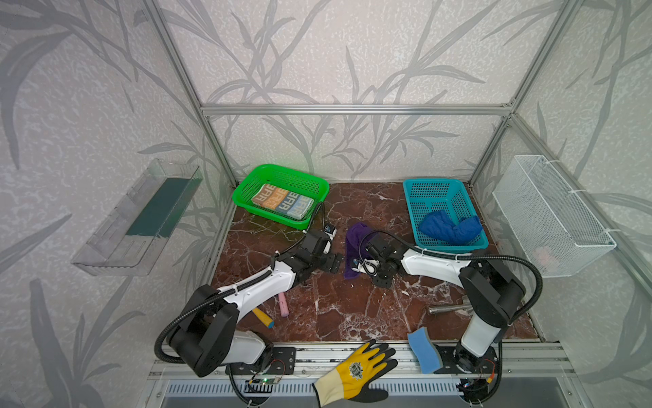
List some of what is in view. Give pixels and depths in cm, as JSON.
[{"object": "blue sponge", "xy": [427, 354], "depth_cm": 71.9}, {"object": "purple pink toy rake", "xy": [285, 311], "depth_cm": 83.2}, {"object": "yellow black work glove", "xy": [352, 380], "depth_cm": 70.0}, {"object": "green circuit board", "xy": [252, 386], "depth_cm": 73.5}, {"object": "white wire basket", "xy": [560, 226], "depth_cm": 63.4}]
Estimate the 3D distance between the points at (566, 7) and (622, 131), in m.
0.407
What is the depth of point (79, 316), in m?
0.548
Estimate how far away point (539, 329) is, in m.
0.857
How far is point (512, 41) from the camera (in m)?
0.814
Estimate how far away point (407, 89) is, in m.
0.936
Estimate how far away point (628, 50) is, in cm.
60.2
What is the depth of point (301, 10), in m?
0.748
